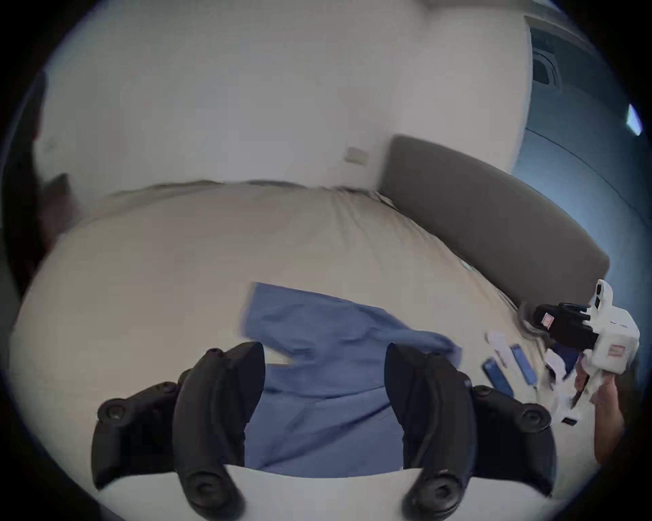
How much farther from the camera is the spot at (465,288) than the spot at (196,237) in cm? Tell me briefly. By about 12 centimetres.
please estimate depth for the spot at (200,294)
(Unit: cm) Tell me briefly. Somewhere near 36 centimetres.
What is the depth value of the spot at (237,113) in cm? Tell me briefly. Somewhere near 74 centimetres.
